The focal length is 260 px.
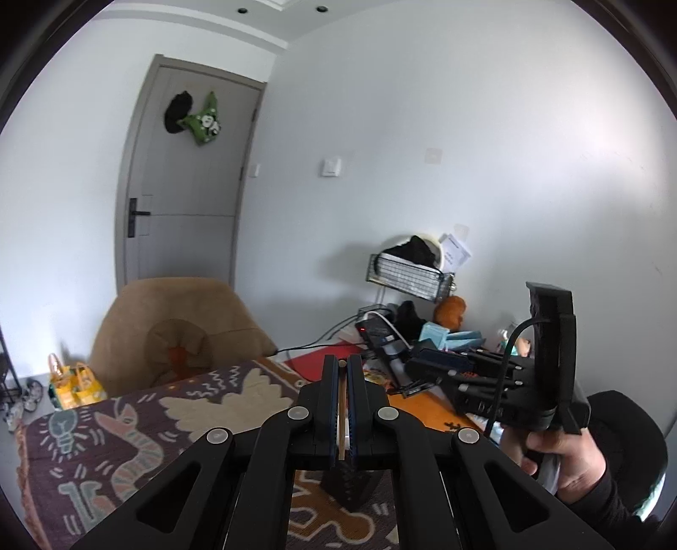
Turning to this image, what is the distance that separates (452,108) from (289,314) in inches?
49.57

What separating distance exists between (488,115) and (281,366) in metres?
1.03

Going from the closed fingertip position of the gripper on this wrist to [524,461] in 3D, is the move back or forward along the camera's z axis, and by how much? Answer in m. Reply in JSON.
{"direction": "forward", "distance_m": 0.032}

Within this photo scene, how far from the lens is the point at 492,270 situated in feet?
2.37

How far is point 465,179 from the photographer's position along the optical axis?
737 millimetres

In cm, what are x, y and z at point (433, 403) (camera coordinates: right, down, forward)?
(23.0, 27.4, 58.4)

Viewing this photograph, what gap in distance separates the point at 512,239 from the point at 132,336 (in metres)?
1.14

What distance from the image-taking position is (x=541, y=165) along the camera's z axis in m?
0.56

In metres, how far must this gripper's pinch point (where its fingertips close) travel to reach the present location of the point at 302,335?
1.25

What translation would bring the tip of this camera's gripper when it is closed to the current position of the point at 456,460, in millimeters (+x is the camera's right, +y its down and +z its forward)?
(34, 14, -71)

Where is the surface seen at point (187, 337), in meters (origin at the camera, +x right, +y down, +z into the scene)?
(-0.438, 0.124, 0.645)

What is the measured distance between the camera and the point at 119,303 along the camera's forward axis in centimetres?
52.7

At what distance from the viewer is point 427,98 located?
75.0 centimetres

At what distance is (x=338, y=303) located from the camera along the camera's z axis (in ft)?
3.80

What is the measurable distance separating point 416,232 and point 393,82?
0.68 m

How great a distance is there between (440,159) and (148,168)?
1.51 metres

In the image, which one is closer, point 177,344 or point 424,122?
point 177,344

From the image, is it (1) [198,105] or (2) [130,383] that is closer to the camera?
(2) [130,383]

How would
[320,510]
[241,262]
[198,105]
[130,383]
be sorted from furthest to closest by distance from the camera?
[241,262], [198,105], [130,383], [320,510]

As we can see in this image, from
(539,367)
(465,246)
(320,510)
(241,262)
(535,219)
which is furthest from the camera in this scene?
(241,262)

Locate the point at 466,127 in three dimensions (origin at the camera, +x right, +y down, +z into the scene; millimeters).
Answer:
(434, -577, 689)

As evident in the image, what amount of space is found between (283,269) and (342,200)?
20.62 inches

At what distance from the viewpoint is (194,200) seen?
1.38 metres

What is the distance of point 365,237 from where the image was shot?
102.8 cm

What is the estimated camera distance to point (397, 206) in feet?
3.01

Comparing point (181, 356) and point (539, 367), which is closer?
point (539, 367)

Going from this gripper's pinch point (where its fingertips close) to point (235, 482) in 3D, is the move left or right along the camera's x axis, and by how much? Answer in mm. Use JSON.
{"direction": "left", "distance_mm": 31}
